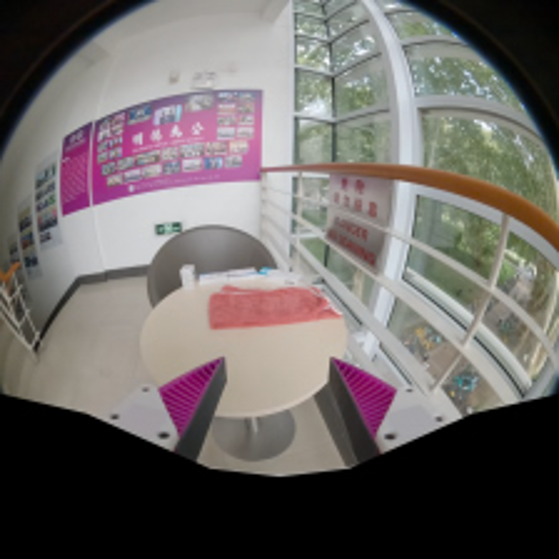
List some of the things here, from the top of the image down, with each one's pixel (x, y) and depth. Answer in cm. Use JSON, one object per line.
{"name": "purple poster", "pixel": [198, 138], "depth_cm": 190.4}
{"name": "red and white sign", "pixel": [353, 200], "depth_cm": 73.7}
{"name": "gray chair", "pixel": [215, 248], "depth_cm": 140.1}
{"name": "white box", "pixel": [188, 270], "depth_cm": 72.8}
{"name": "red towel", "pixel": [233, 308], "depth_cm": 61.5}

